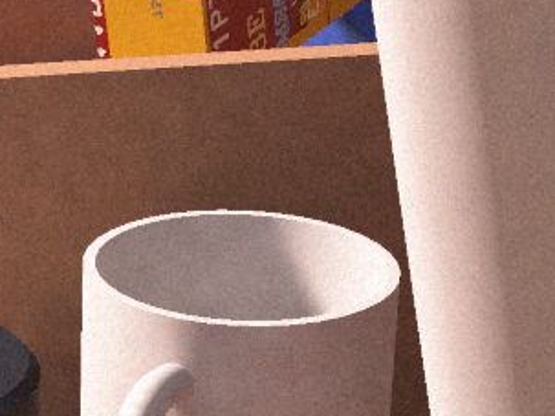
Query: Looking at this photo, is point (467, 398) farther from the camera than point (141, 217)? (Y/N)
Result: N.
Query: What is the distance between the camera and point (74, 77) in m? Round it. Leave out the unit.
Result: 0.61
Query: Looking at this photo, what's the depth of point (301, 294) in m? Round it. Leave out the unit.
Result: 0.61
